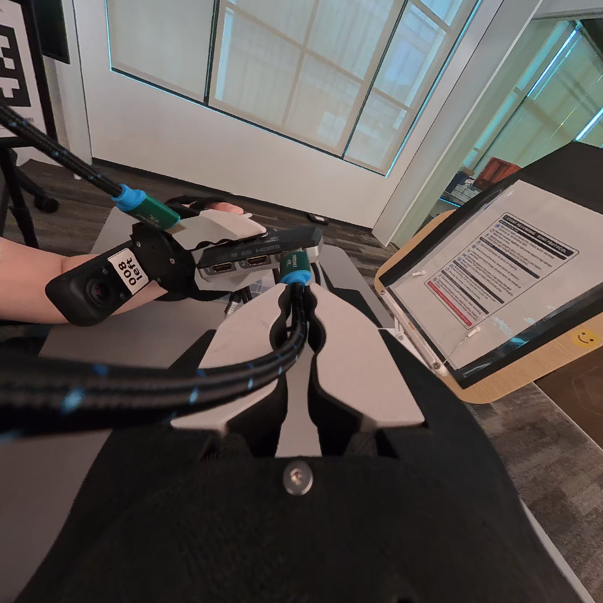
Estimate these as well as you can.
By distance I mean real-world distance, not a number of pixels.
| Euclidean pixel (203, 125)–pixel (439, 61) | 255 cm |
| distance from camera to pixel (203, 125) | 239 cm |
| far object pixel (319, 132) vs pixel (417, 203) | pixel (417, 203) |
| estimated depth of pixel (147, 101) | 217 cm |
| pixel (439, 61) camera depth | 267 cm |
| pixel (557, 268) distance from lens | 37 cm |
